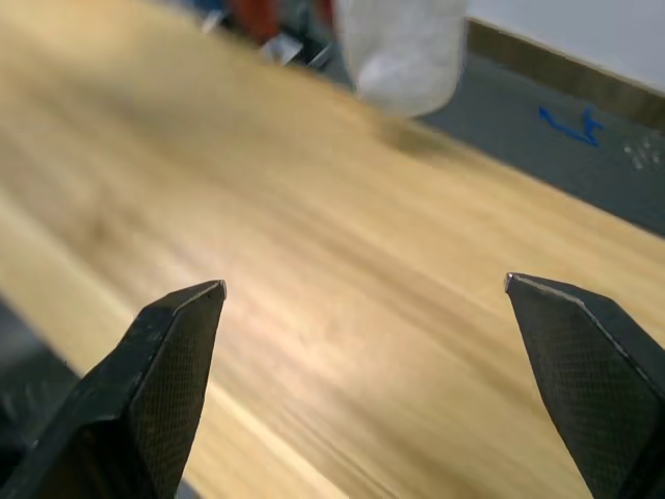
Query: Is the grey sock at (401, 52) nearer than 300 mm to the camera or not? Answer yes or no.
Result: Yes.
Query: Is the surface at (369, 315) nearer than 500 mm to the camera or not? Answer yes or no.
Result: Yes.
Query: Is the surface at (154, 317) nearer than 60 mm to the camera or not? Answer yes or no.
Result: No.
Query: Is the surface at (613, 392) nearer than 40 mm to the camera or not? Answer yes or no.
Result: No.
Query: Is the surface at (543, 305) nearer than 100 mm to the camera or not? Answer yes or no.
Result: Yes.
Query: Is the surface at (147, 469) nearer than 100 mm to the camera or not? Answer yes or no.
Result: Yes.
